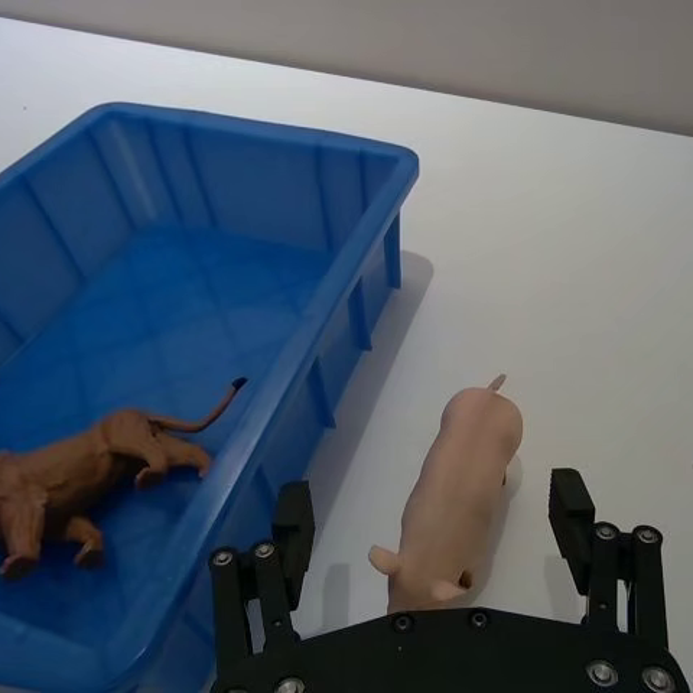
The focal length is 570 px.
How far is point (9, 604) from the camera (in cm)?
19.7
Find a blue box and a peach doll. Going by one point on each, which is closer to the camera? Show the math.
Blue box: pixel (381, 201), depth ≈ 24.1 cm
Peach doll: pixel (458, 491), depth ≈ 18.1 cm
Comparison: 18.1 < 24.1
Closer: peach doll
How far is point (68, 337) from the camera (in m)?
0.278
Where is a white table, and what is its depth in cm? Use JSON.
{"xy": [677, 289], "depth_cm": 30.8}
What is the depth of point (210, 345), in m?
0.276
